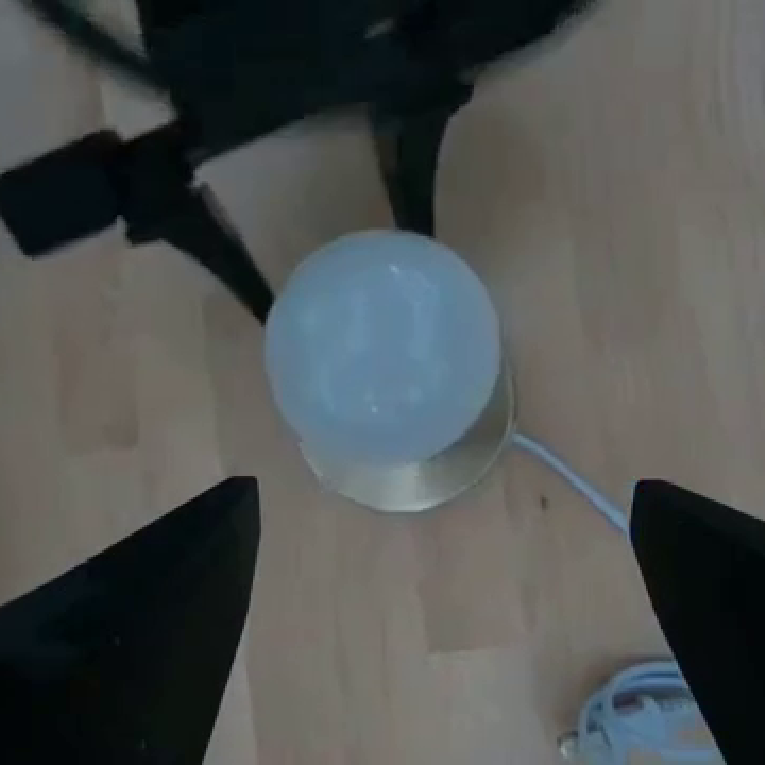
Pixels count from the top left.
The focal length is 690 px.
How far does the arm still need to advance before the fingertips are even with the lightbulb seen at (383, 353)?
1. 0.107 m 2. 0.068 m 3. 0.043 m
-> 2.
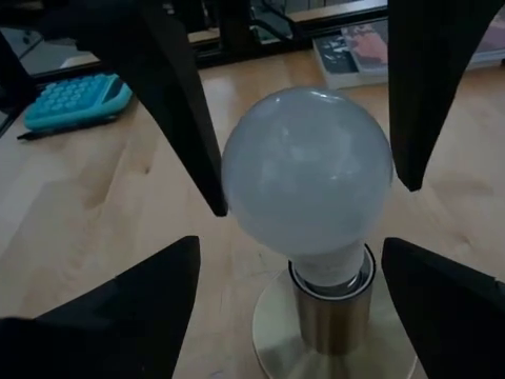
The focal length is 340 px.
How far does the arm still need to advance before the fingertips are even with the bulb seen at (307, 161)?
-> 0.007 m
